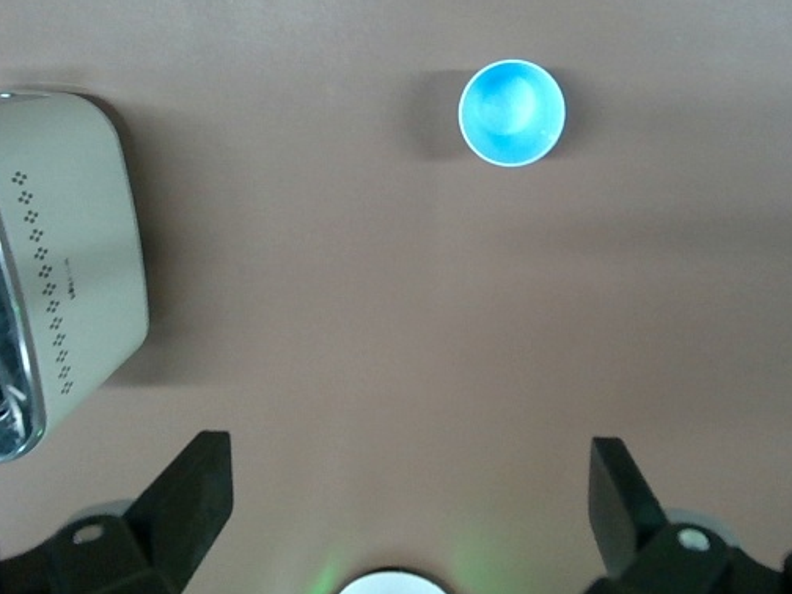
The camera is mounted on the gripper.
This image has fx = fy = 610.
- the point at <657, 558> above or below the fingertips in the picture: below
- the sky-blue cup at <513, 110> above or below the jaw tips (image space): above
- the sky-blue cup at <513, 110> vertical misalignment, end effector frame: up 14.0 centimetres
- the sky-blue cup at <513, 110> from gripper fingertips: 39.6 centimetres
